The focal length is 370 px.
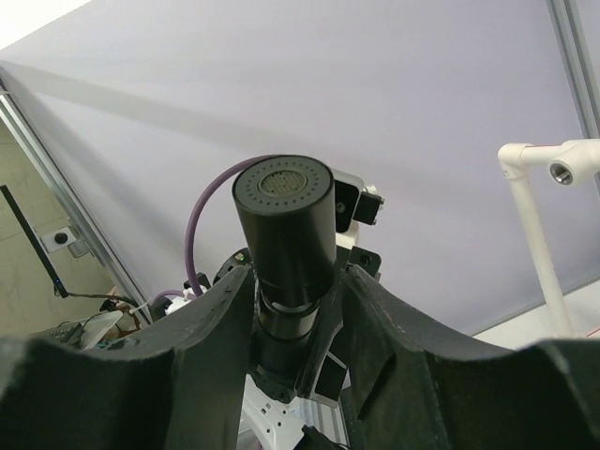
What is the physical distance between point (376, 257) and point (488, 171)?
62.4cm

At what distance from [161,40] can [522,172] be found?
25.82 inches

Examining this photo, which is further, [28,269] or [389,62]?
[28,269]

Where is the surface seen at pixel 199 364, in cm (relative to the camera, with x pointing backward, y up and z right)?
(-7.3, -2.7, -2.0)

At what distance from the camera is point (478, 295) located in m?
0.826

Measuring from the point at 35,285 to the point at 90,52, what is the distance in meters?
2.795

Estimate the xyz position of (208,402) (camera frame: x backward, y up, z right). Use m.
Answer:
(-0.081, -0.039, -0.021)

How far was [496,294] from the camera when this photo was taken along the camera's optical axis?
82.7cm

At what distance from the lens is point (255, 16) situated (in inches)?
26.54

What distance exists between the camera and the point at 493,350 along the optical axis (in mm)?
66

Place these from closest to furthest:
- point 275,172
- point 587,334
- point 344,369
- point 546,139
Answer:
point 275,172 → point 344,369 → point 587,334 → point 546,139

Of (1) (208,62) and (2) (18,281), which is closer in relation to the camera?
(1) (208,62)

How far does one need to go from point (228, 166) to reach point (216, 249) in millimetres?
180

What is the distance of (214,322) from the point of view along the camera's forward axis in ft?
0.288

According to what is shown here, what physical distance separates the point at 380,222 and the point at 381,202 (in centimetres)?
50.4

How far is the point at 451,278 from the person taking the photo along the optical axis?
0.814 metres

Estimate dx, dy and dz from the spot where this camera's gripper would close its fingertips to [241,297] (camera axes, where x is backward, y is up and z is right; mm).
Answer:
(29, -5, -18)

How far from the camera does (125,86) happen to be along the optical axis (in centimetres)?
69.6

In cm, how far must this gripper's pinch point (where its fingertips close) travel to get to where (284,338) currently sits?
3.0

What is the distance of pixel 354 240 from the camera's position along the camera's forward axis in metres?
0.268

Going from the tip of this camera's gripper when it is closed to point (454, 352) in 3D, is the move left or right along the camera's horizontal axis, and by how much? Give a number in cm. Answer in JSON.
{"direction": "right", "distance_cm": 2.8}

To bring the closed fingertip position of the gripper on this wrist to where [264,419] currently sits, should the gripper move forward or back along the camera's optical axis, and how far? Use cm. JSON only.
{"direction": "forward", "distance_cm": 37.5}

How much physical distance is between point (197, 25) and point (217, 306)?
72.2 centimetres

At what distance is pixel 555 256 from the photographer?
81.7 cm

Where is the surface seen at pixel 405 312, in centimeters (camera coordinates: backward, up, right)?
(-9.3, -2.1, 2.7)

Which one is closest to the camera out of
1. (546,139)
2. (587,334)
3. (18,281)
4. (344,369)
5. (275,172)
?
(275,172)
